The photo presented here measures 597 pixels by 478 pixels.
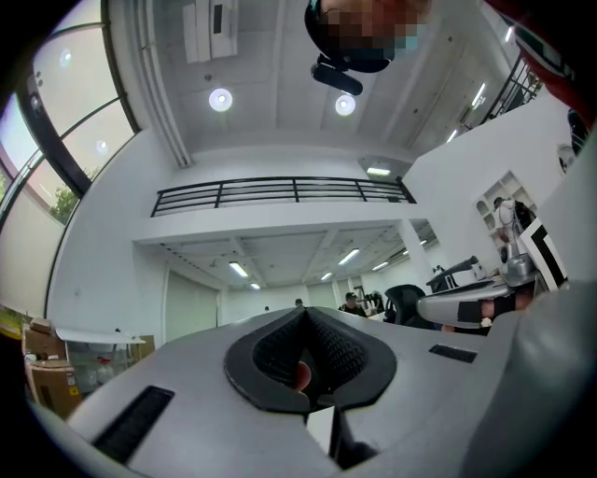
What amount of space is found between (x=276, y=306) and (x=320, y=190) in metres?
5.294

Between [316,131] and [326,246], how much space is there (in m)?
3.474

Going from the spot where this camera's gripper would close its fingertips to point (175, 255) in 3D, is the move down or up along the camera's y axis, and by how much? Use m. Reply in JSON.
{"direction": "down", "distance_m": 0.358}

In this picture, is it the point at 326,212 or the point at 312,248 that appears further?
the point at 312,248

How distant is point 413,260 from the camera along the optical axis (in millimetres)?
2324

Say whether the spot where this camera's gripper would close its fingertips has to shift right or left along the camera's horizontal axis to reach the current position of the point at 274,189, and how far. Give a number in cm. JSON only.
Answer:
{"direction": "left", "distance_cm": 52.7}

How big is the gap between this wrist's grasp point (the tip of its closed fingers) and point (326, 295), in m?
7.204

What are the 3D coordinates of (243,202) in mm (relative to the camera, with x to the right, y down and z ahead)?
(-1050, -658, 2423)

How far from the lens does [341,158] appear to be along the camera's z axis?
3599 millimetres

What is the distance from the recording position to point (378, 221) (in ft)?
8.146

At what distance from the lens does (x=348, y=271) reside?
6119 millimetres

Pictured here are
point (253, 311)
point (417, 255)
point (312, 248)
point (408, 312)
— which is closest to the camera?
point (408, 312)

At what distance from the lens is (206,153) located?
2.803m

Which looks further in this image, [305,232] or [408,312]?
[305,232]

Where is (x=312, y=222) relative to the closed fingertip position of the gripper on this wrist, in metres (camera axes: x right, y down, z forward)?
(0.168, -0.295, 2.062)

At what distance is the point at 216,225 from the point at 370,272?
7.437 m

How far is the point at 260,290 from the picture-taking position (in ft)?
19.797

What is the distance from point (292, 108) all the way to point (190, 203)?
11.546 feet

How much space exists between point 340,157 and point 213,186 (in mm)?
3311

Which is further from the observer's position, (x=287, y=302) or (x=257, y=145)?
(x=287, y=302)

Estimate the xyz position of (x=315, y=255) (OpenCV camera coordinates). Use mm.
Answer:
(380, 461, 3752)

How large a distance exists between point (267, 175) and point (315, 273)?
12.879 ft

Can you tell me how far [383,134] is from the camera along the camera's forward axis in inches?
155.04

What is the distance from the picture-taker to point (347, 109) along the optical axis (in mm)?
2523

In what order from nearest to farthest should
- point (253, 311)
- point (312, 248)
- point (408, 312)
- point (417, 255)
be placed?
point (408, 312) < point (417, 255) < point (312, 248) < point (253, 311)

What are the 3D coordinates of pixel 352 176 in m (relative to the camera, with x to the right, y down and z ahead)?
(1.273, -1.548, 3.286)

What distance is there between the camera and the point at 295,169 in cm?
309.4
